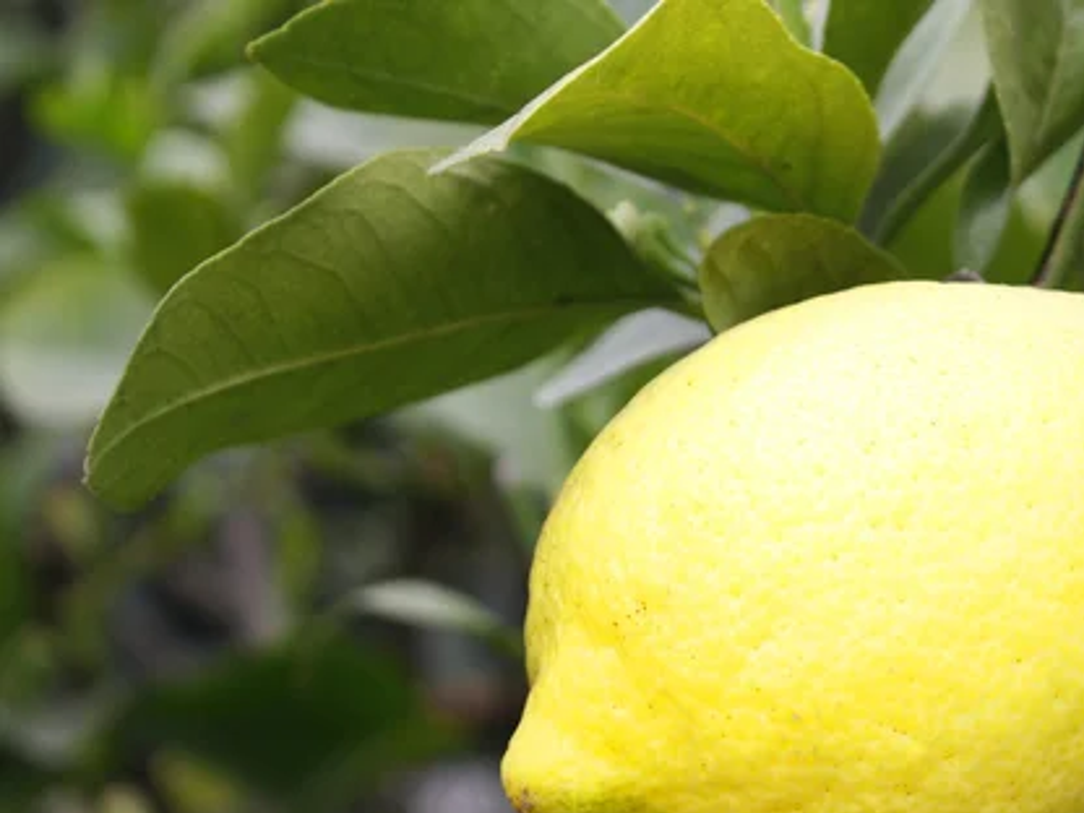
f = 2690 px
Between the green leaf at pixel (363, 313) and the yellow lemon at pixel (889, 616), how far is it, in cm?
8 centimetres
